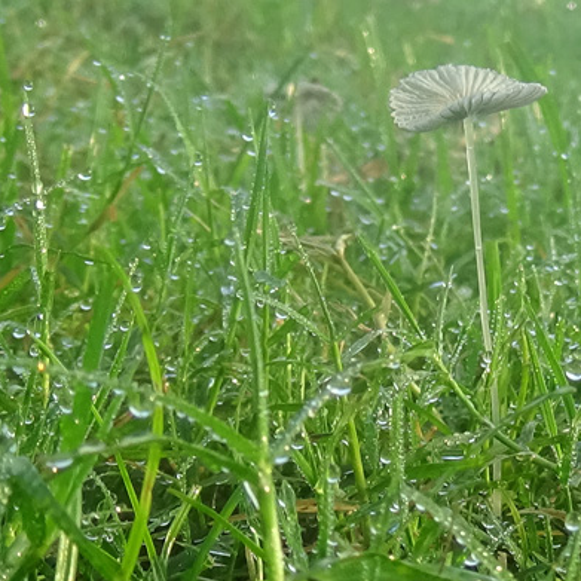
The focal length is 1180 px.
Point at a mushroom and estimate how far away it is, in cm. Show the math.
Position in the image: (465, 106)
Edges: (452, 66), (497, 511)
Span in the image = √((497 - 452)² + (511 - 66)²) = 447 px
Physical span ≈ 6.6 cm
Distance = focal length × physical span / span in the image = 1180 × 6.6 / 447 = 17.4 cm
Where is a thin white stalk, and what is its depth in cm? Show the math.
Position in the image: (482, 297)
Edges: (470, 116), (500, 514)
Span in the image = √((500 - 470)² + (514 - 116)²) = 399 px
Physical span ≈ 5.8 cm
Distance = focal length × physical span / span in the image = 1180 × 5.8 / 399 = 17.2 cm
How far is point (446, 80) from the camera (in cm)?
17.6
